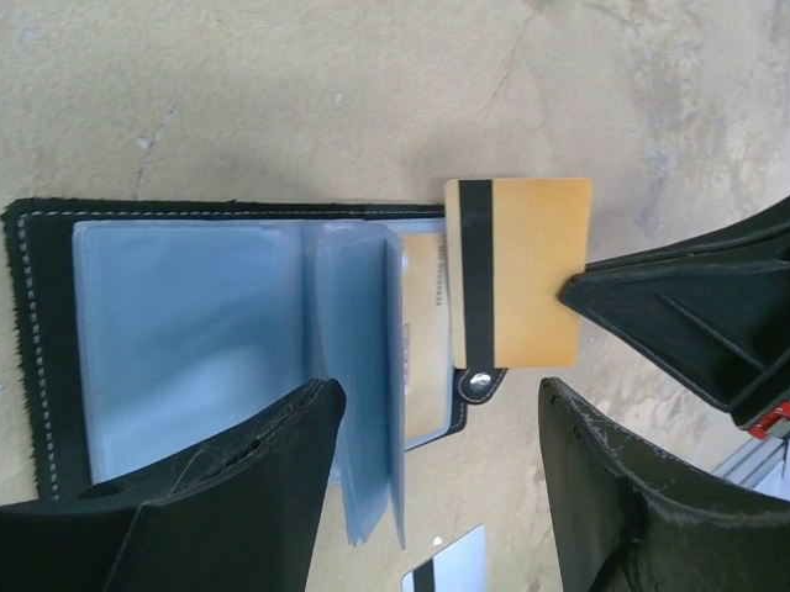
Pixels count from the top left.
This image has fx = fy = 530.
Does dragging the gold credit card located at (516,218) leftward take it away from the middle of the image?
no
As a diptych made by cutting this image in two, which panel omits the gold credit card located at (516,218), left or right?
left
Would a gripper nudging the black card holder located at (40,218) straight to the image's closest side edge push it left or right?
left
